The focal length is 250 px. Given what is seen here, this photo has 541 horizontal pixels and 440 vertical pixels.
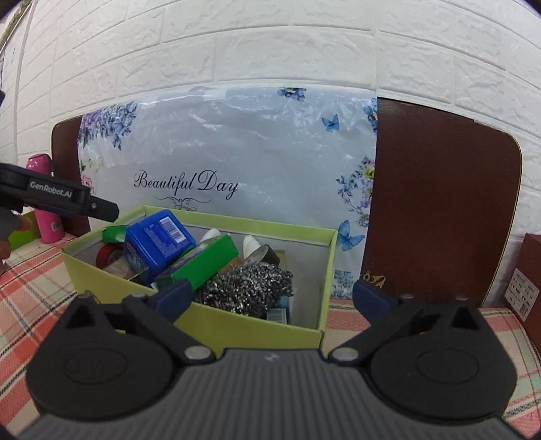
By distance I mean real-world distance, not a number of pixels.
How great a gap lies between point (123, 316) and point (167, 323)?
0.069ft

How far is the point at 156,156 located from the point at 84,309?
0.949ft

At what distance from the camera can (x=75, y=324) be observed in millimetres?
61

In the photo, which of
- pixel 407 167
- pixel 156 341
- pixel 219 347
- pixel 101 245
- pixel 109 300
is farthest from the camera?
pixel 101 245

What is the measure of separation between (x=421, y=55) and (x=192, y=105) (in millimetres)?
289

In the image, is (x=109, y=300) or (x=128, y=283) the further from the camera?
(x=109, y=300)

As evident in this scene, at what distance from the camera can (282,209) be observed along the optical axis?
293 millimetres

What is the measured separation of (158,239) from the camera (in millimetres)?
222

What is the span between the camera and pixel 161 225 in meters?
0.232

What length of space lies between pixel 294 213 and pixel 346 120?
12.1 centimetres

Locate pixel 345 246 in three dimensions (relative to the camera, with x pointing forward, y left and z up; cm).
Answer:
(28.6, -8.7, -3.1)

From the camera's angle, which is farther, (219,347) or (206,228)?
(206,228)

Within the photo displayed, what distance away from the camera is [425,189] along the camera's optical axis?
0.242 m

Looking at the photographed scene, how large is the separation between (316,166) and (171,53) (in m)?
0.267

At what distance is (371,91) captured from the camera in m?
0.245

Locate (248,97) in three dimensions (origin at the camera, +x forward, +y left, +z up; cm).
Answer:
(26.2, 2.7, 14.0)

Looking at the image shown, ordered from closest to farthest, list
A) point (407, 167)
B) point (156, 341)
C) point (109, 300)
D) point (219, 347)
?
point (156, 341), point (219, 347), point (109, 300), point (407, 167)

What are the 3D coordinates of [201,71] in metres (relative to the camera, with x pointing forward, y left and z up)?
(0.286, 0.095, 0.199)

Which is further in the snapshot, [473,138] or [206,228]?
[206,228]

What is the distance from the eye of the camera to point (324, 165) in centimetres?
26.4

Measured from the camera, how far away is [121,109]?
1.017 feet

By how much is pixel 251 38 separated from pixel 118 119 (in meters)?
0.231

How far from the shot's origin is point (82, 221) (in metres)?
0.414
